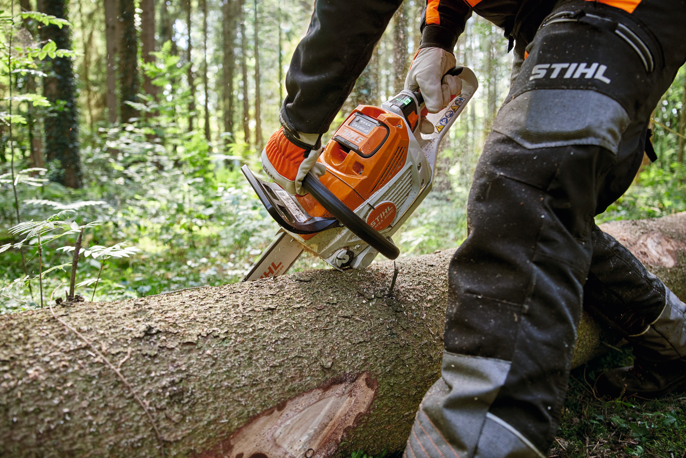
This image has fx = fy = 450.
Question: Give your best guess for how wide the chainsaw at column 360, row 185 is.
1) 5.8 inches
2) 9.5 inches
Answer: 2

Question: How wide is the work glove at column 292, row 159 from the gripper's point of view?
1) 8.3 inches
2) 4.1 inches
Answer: 2

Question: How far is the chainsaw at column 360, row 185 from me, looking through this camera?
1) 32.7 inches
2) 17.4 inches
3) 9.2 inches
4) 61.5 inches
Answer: 1

